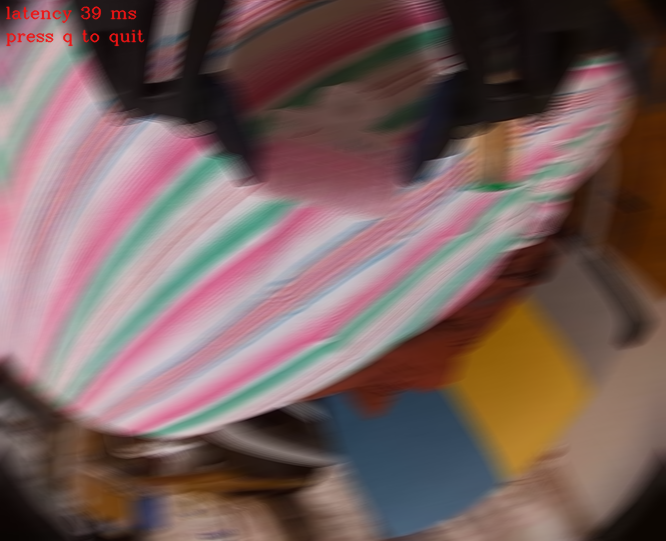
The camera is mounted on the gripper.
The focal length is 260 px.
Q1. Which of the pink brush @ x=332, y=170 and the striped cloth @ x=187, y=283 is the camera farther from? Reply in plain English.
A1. Of the pink brush @ x=332, y=170 and the striped cloth @ x=187, y=283, the more distant from the viewpoint is the striped cloth.

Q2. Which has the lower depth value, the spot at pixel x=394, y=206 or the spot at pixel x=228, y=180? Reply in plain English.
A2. Of the spot at pixel x=394, y=206 and the spot at pixel x=228, y=180, the shallower in depth is the spot at pixel x=394, y=206.

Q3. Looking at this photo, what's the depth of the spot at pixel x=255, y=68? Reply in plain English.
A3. The spot at pixel x=255, y=68 lies at roughly 110 millimetres from the camera.

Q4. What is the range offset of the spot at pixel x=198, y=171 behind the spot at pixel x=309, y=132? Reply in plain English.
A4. Subtracting the depth of the spot at pixel x=309, y=132 from that of the spot at pixel x=198, y=171 gives 26 millimetres.

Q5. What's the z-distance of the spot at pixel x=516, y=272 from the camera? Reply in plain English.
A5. The spot at pixel x=516, y=272 is at a depth of 453 millimetres.

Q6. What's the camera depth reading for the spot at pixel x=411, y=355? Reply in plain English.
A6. Seen from the camera, the spot at pixel x=411, y=355 lies at a depth of 253 millimetres.

